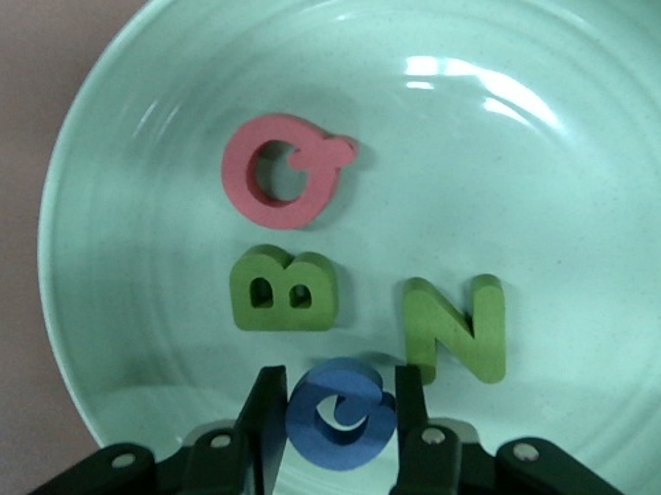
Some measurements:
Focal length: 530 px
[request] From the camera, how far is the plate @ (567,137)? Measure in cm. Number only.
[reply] 14.3
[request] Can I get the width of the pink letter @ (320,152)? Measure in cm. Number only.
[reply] 3.2
